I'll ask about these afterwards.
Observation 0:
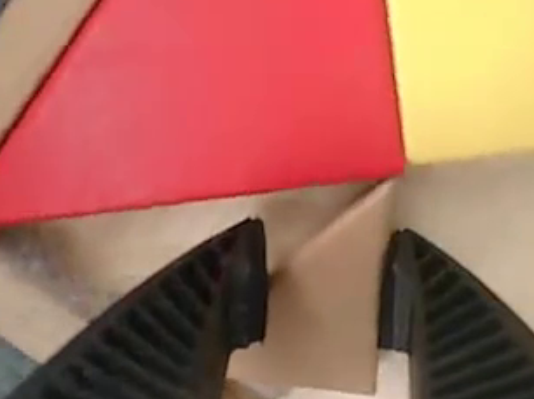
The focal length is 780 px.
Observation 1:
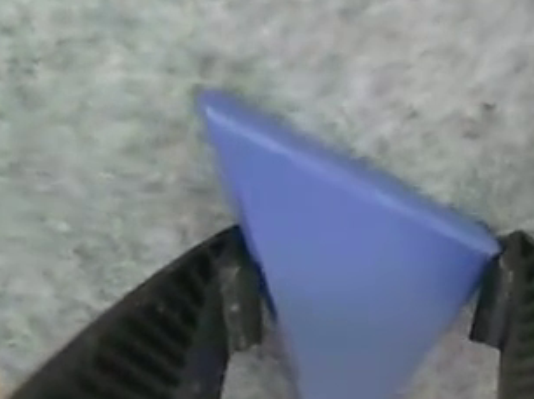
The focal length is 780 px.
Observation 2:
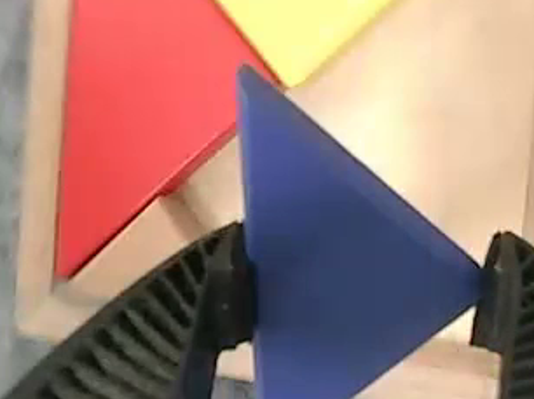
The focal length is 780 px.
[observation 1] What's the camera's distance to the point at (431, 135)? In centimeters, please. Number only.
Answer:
10.7
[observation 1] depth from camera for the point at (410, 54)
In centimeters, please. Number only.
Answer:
10.2
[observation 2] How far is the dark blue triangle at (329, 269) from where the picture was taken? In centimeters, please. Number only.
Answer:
11.5
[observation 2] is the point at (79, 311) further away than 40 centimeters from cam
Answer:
no
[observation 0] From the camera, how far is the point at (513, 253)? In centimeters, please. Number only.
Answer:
12.2
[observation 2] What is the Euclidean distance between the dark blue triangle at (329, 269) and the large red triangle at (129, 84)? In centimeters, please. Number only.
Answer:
8.1
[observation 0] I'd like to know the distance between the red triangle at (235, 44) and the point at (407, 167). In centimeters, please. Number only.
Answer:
3.3
